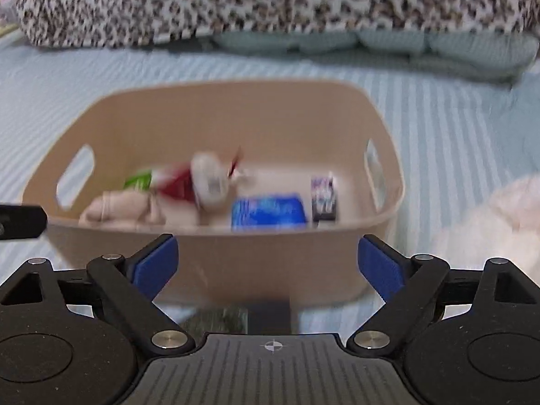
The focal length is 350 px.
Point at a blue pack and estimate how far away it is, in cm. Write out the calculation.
Pixel: (268, 213)
Edges: (232, 213), (304, 210)
Size in pixels = √((304 − 232)² + (213 − 210)²) = 72 px
Actual size ≈ 6.6 cm
Depth = focal length × actual size / size in pixels = 350 × 6.6 / 72 = 32.1 cm
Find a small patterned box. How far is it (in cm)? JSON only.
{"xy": [324, 199], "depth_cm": 33.7}
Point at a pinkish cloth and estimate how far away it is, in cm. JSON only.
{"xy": [124, 208], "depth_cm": 27.7}
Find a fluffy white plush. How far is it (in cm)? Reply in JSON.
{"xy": [537, 243], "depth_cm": 18.9}
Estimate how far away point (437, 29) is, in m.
0.51
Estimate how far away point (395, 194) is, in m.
0.22
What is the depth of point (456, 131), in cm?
45.0
